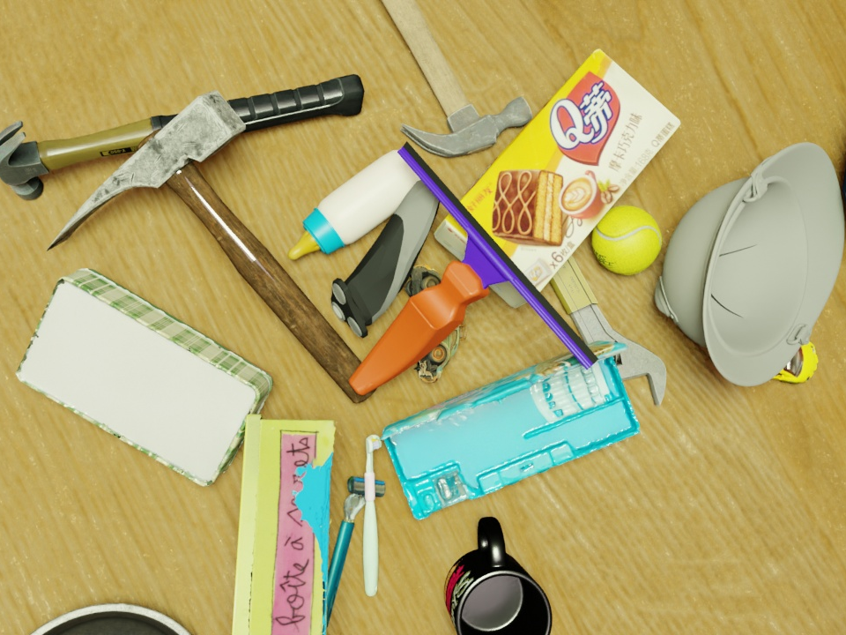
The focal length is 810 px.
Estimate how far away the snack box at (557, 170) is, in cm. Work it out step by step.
Edge pixels: (643, 87), (501, 247)
Actual size ≈ 20.1 cm
Size in pixels = √((643 − 501)² + (247 − 87)²) = 214 px
Distance from the camera = focal length × actual size / size in pixels = 810 × 20.1 / 214 = 76.1 cm
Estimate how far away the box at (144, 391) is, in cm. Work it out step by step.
Edge pixels: (40, 318), (243, 435)
Actual size ≈ 20.9 cm
Size in pixels = √((243 − 40)² + (435 − 318)²) = 234 px
Distance from the camera = focal length × actual size / size in pixels = 810 × 20.9 / 234 = 72.3 cm
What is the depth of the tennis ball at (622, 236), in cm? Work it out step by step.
Edge pixels: (591, 240), (662, 240)
Actual size ≈ 6.8 cm
Size in pixels = 662 − 591 = 71 px
Distance from the camera = focal length × actual size / size in pixels = 810 × 6.8 / 71 = 77.6 cm
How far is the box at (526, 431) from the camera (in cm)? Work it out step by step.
Edge pixels: (397, 476), (624, 386)
Actual size ≈ 21.7 cm
Size in pixels = √((624 − 397)² + (476 − 386)²) = 244 px
Distance from the camera = focal length × actual size / size in pixels = 810 × 21.7 / 244 = 72.0 cm
